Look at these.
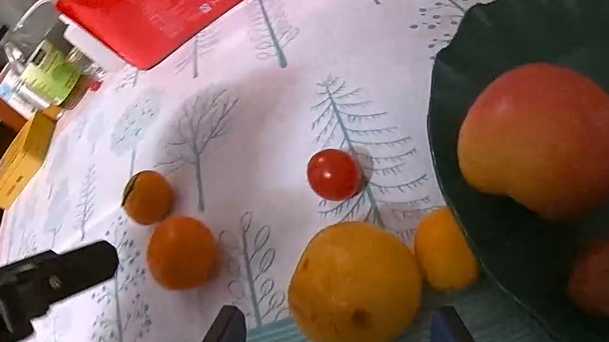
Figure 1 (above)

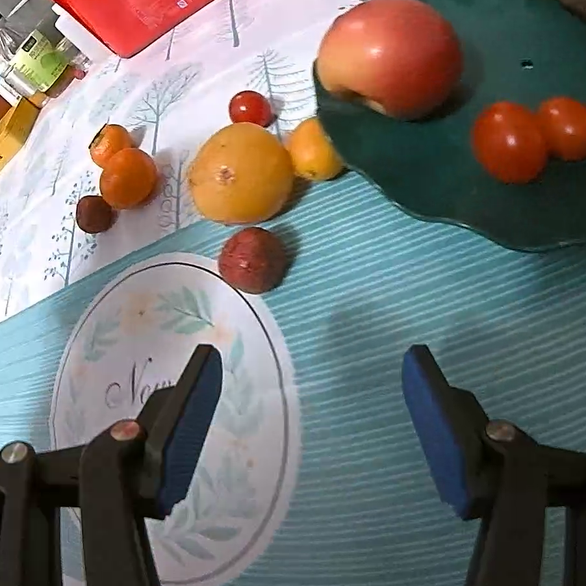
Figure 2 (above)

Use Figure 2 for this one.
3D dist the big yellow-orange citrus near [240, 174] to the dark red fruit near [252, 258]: 0.040 m.
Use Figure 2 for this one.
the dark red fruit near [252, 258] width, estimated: 0.032 m.
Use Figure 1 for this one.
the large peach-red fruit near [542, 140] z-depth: 0.101 m.
